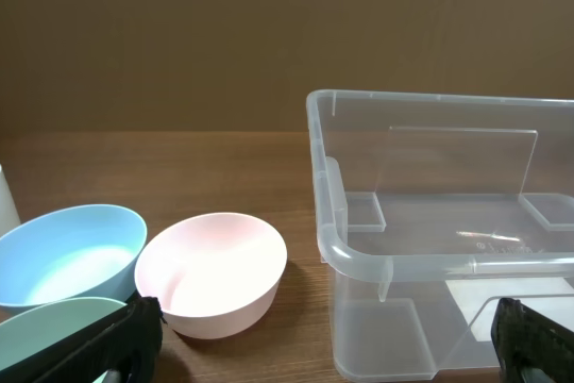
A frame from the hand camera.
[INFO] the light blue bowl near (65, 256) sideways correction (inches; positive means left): +10.0
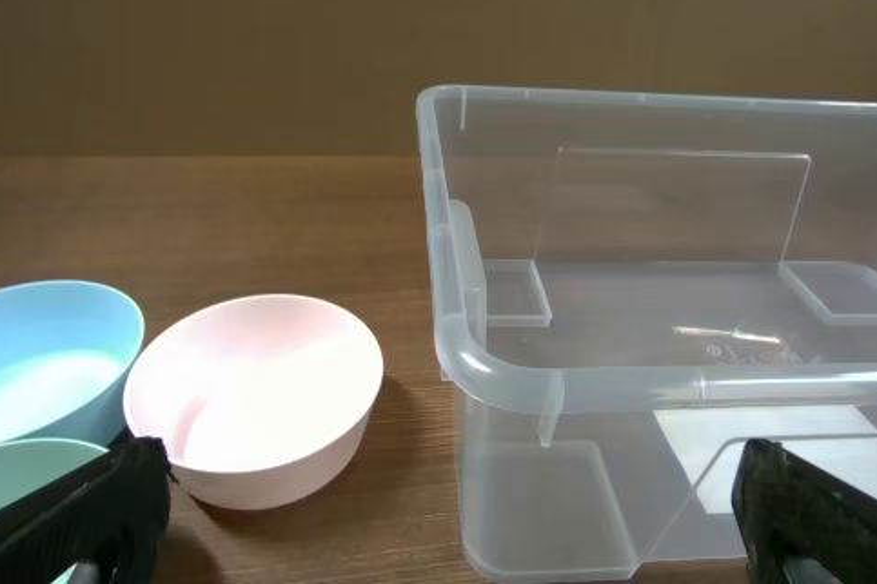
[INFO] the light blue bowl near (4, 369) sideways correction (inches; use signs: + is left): +10.0
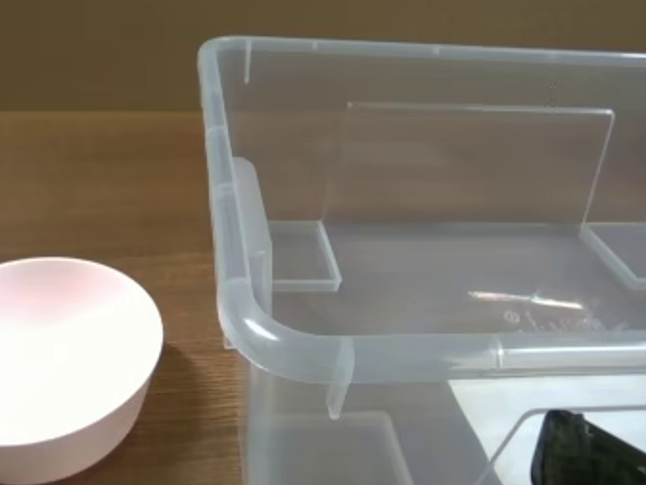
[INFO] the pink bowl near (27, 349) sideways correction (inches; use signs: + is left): +4.4
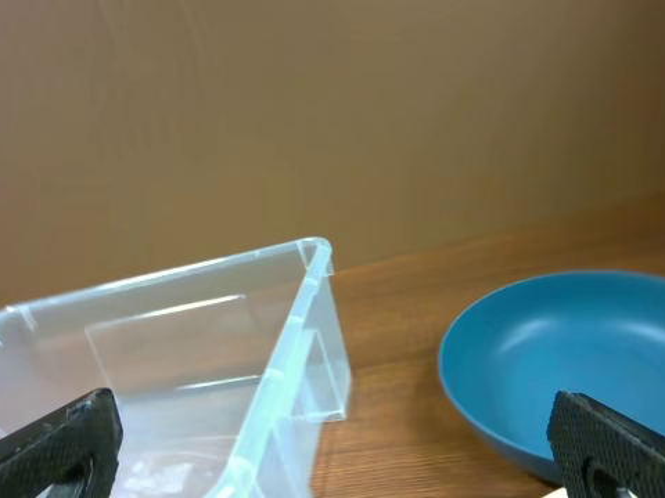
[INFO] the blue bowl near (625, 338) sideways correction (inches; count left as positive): -8.8
